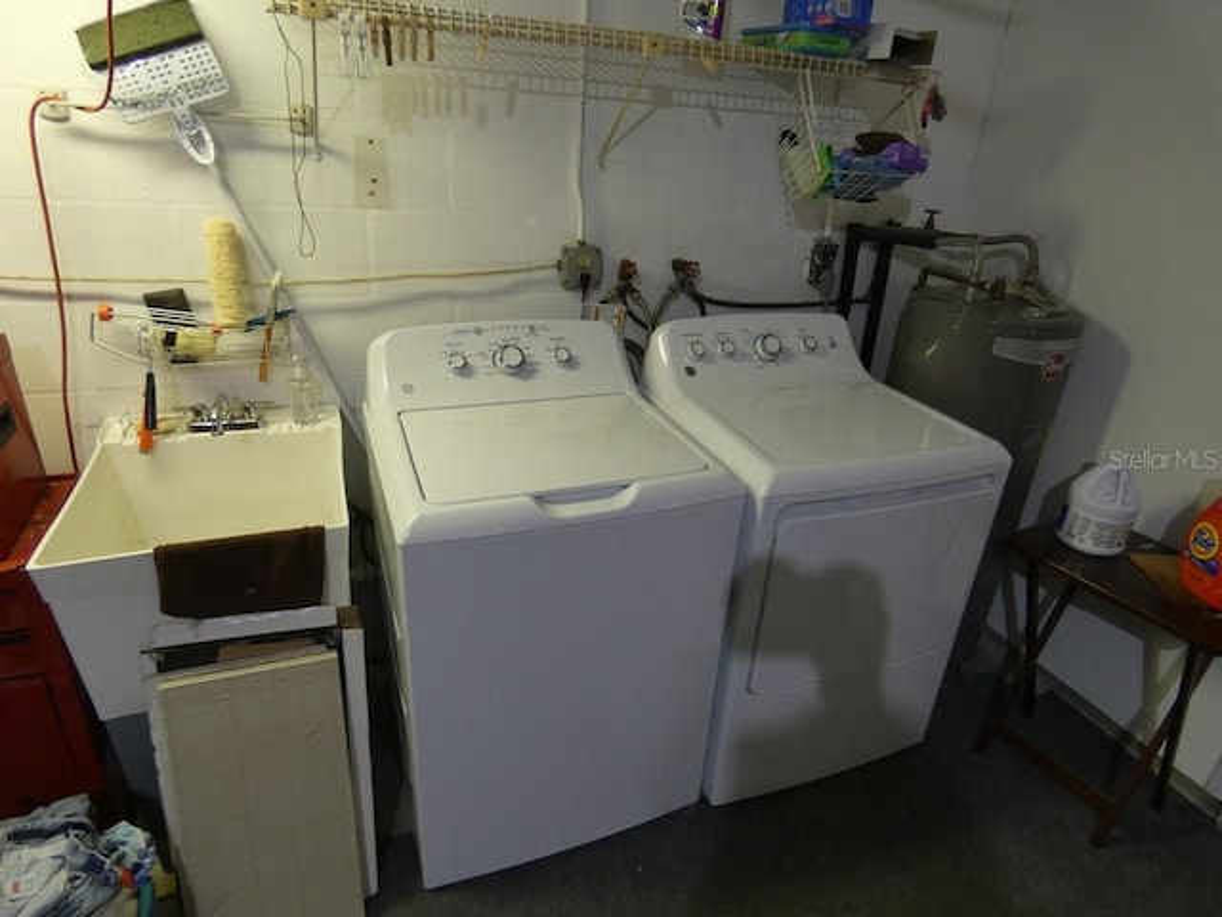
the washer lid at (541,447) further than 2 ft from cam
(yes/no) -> yes
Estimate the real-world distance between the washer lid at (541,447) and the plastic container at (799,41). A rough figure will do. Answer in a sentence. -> They're about 4 ft apart.
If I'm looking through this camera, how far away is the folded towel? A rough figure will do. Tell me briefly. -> Close to 5 ft.
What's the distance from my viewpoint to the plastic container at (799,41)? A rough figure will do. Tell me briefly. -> Looks like 6 ft.
